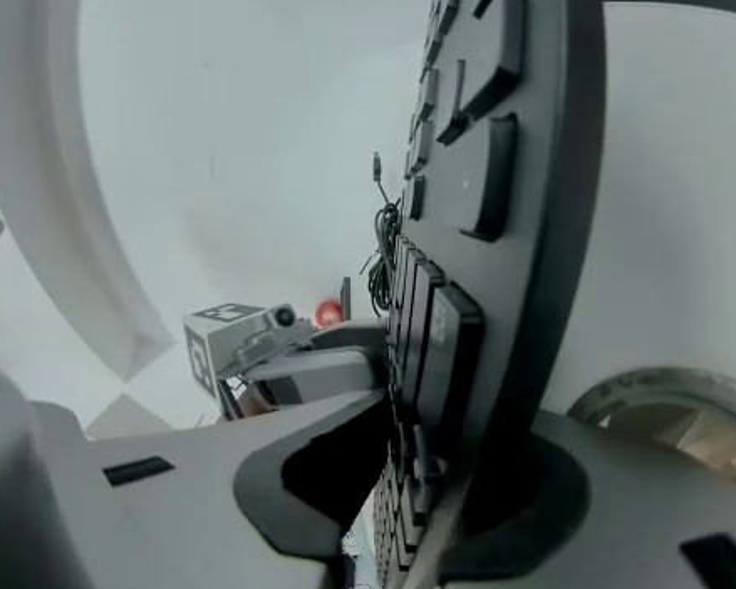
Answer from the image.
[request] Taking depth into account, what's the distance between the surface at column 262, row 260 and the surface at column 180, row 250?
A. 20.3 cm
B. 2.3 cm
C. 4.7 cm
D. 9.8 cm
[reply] A.
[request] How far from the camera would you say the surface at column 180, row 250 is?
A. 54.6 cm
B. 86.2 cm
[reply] A.
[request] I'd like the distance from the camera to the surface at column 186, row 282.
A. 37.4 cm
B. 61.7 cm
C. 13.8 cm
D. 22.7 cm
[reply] B.
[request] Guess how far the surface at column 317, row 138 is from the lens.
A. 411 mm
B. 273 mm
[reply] A.
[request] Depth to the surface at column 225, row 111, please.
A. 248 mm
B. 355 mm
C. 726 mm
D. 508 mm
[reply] B.
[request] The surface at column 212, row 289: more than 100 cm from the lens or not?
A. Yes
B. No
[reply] B.
